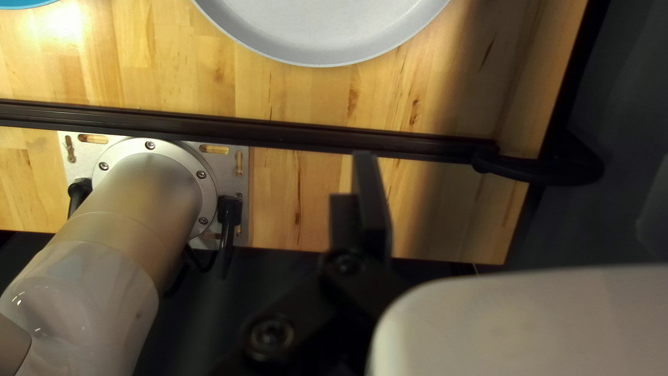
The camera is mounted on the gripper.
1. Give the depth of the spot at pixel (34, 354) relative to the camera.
9.7 inches
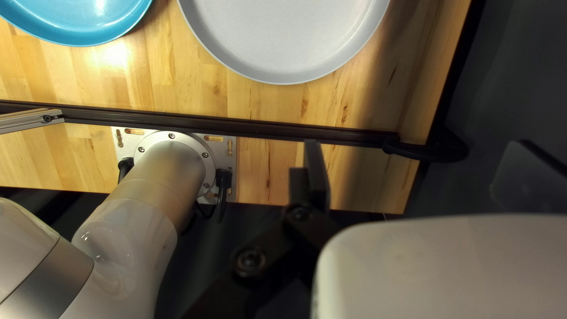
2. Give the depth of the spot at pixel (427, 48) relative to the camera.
15.9 inches
